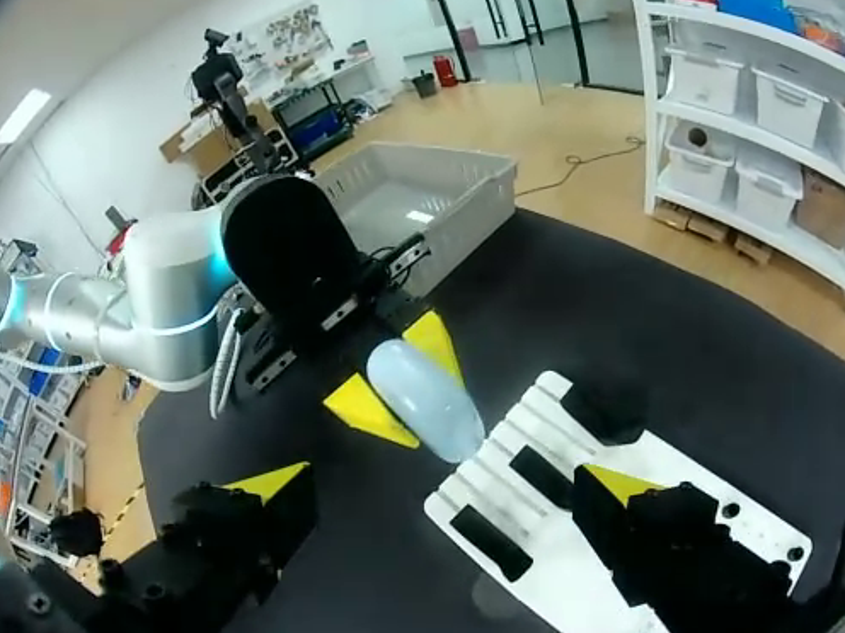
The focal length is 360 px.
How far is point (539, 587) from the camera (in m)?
0.21
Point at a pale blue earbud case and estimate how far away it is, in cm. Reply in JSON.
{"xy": [426, 404], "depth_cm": 12.3}
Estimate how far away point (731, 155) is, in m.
0.97
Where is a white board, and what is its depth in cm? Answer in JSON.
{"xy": [566, 594], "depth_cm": 19.7}
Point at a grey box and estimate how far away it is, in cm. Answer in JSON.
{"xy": [404, 203], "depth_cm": 55.0}
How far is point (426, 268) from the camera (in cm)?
38.4
